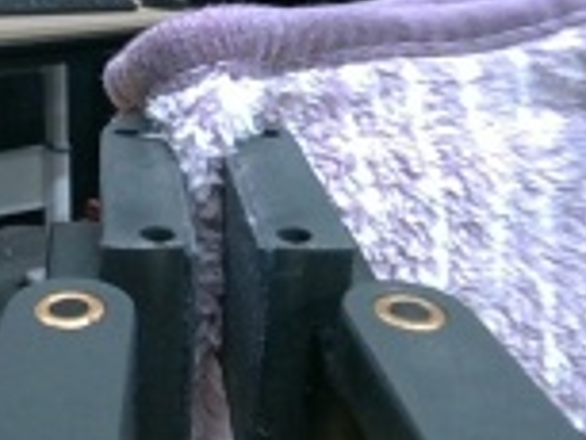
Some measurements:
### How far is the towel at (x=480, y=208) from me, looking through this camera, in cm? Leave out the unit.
13.9

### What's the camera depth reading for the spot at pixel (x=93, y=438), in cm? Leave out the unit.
5.6

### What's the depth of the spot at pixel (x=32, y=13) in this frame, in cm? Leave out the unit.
138.2

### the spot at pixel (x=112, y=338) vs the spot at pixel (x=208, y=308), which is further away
spot at pixel (x=208, y=308)

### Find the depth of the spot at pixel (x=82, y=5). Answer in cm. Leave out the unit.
143.9

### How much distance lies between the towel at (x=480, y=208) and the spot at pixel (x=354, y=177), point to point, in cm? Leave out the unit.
2.3

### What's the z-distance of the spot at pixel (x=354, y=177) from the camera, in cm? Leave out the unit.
12.7

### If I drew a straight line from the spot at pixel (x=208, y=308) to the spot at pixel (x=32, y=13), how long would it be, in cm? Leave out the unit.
140.9

